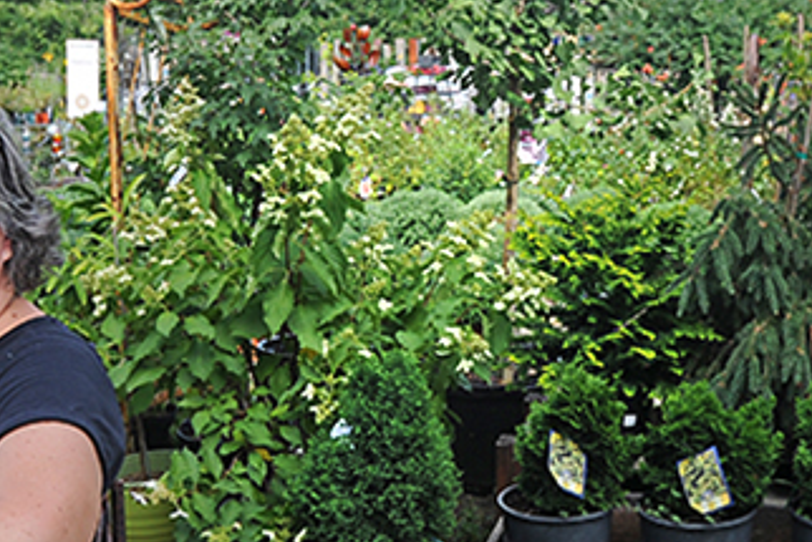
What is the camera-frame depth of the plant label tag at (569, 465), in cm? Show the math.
Edge pixels: (550, 430), (582, 498)
Real span across the line of sight ≈ 20.6 cm
Apparent span = √((582 − 550)² + (498 − 430)²) = 75 px
Focal length ≈ 1150 px
Distance from the camera = focal length × real span ÷ apparent span = 1150 × 20.6 ÷ 75 = 315.9 cm
